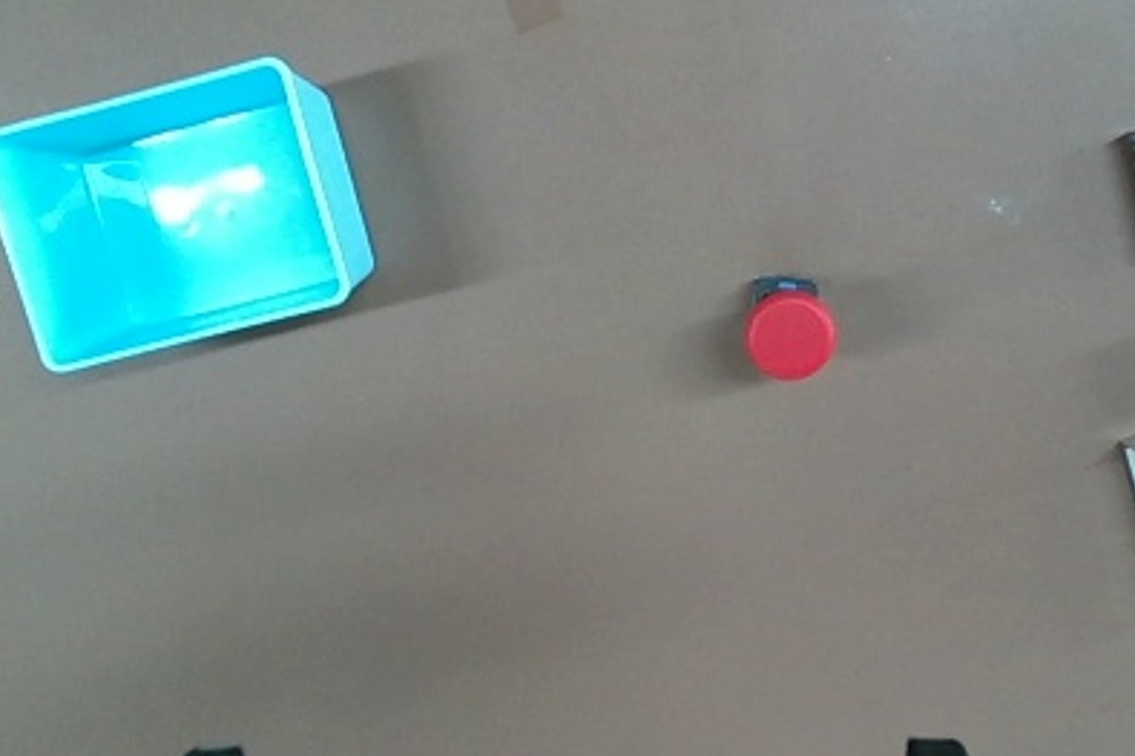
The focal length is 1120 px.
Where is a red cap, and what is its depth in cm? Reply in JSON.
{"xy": [794, 323], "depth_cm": 47.8}
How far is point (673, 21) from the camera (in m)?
0.530
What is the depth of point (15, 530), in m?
0.583
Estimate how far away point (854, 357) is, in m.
0.553
